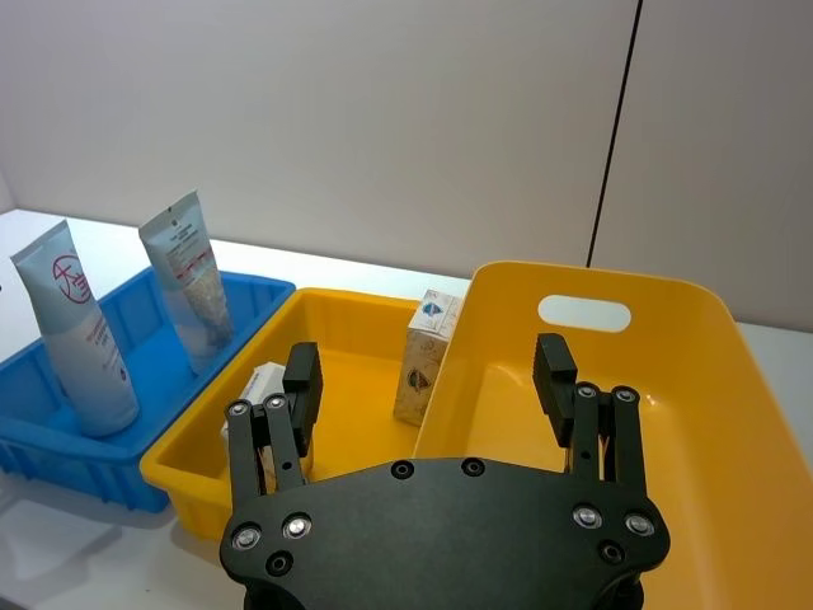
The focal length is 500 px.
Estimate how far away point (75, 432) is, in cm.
42.5
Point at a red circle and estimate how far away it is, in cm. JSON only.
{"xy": [71, 278], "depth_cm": 36.4}
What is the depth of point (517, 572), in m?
0.10
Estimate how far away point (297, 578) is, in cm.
9.7
